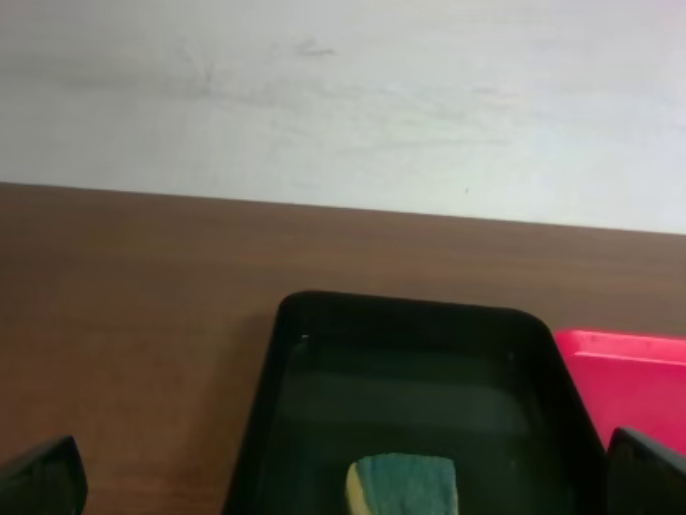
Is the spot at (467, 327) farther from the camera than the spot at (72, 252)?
nope

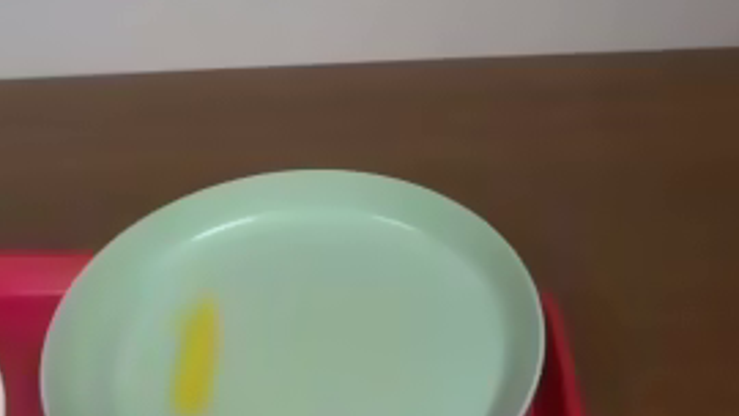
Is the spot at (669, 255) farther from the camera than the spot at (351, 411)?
yep

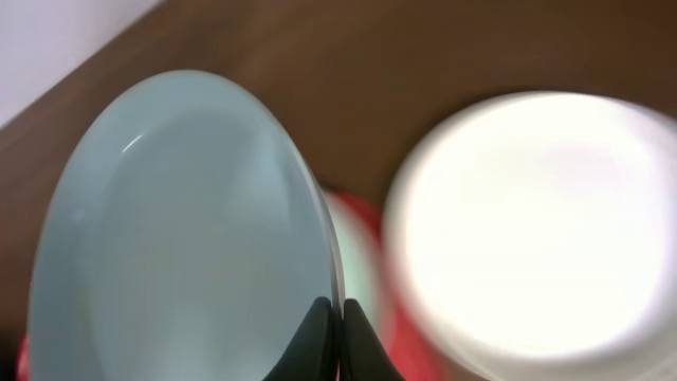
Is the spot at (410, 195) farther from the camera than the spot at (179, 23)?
nope

